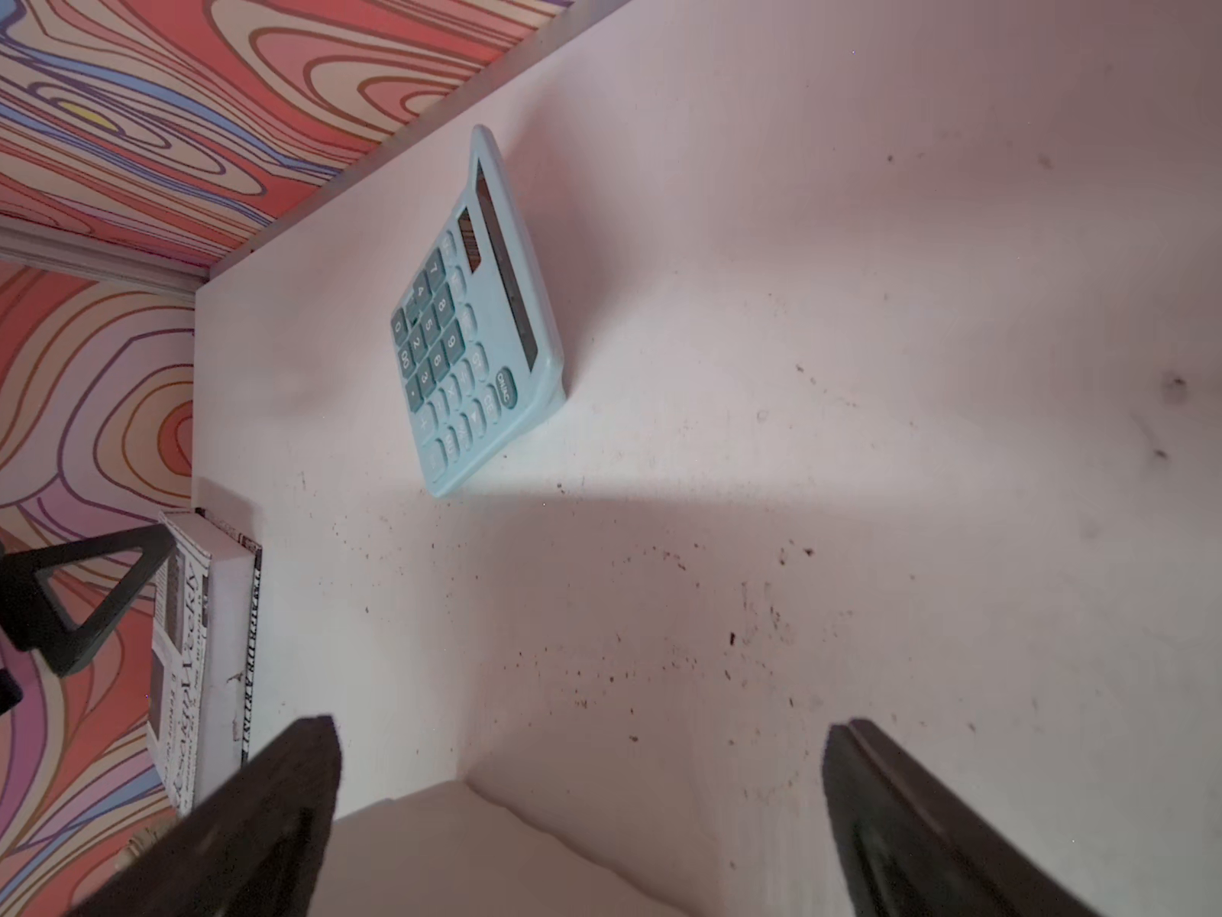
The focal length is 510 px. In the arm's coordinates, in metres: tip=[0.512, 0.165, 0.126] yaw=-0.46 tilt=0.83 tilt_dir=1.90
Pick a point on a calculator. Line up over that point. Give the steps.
Calculator: pixel (480, 358)
Going straight down, the gripper lands at: (786, 633)
Offset right in the picture ≈ -0.136 m
Offset up in the picture ≈ 0.109 m
Picture right, in the arm's axes = (cos(yaw), sin(yaw)) = (cos(-0.46), sin(-0.46)) = (0.896, -0.444)
Picture up, in the arm's axes = (-sin(yaw), cos(yaw)) = (0.444, 0.896)
Move = offset right × picture right + offset up × picture up = -0.136 × (0.896, -0.444) + 0.109 × (0.444, 0.896) = (-0.073, 0.158) m
Target = tip + move = (0.512, 0.165) + (-0.073, 0.158) = (0.439, 0.323) m
Distance to move = √((-0.073)² + 0.158²) = 0.174 m
Lined up before the move (within 0.02 m)? 0.174 ≥ 0.02, so no
